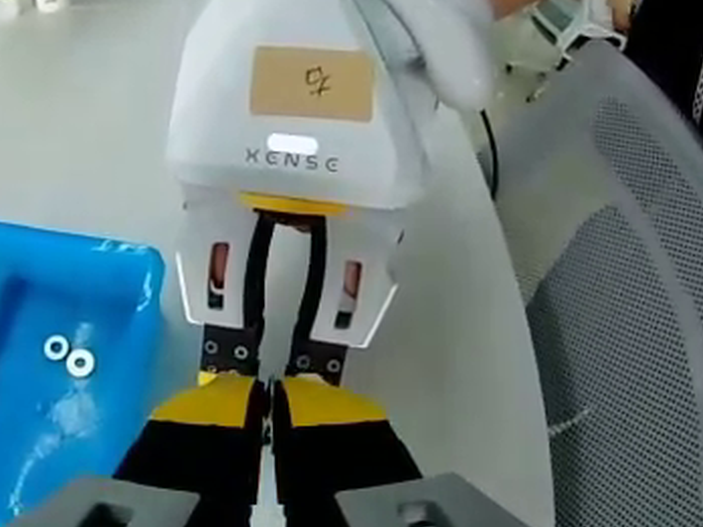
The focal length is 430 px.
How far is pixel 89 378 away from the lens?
0.190 meters

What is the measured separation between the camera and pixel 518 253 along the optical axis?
35.0 centimetres

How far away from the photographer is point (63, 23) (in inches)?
14.83

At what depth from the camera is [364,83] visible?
84 millimetres

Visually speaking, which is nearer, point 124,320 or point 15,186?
point 124,320

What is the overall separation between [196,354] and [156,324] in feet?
0.094

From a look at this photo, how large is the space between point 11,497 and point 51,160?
24.9 cm

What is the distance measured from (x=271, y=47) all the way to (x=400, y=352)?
7.96 inches

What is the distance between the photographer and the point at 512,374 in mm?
260

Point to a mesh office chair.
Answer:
(661, 307)

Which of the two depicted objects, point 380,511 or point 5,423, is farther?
point 5,423

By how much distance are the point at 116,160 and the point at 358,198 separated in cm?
26.3

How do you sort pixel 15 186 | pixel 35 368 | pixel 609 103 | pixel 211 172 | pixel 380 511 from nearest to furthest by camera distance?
pixel 380 511 → pixel 211 172 → pixel 35 368 → pixel 15 186 → pixel 609 103

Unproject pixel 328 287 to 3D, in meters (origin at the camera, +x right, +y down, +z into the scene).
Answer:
(-0.008, 0.009, 0.158)

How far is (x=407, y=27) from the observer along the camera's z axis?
3.48 inches

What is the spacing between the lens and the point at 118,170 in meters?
0.273

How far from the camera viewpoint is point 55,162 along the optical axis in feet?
0.861

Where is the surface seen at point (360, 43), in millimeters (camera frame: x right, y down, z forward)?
(3, -47, 84)
